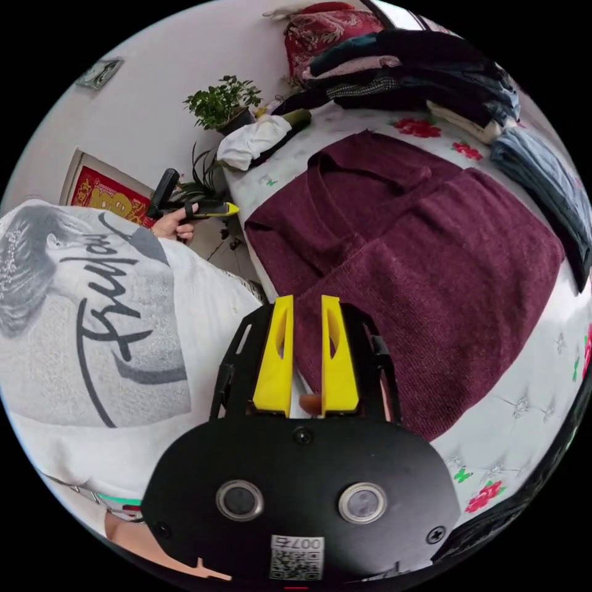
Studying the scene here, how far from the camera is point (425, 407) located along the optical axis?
0.532 ft

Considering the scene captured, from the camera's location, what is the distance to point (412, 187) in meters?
0.23

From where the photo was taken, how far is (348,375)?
68mm

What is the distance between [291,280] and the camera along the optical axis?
1.017 ft

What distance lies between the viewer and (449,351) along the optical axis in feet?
0.54

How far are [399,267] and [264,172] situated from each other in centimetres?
55.3

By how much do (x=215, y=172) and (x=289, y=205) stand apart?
1209 millimetres

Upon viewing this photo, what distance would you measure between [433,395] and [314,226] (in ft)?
1.11

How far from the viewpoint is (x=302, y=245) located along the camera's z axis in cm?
31.4

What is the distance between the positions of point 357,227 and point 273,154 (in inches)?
21.07

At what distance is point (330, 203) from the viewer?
0.31m

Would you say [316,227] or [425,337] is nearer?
[425,337]

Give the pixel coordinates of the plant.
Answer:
[222, 105]

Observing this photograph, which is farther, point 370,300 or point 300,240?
point 300,240

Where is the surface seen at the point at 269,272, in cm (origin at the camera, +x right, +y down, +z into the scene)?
(-5.5, -6.1, 34.2)

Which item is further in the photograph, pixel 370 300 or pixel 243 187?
pixel 243 187

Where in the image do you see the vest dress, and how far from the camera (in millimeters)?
(395,259), 230 millimeters

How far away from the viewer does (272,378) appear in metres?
0.07

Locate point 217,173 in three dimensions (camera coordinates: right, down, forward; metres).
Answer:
(-0.620, -1.010, 1.058)
